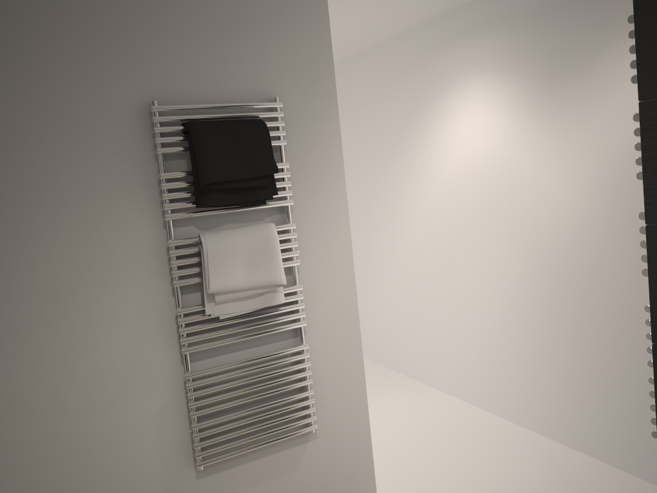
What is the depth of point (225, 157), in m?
1.907
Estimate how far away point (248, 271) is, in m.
1.965
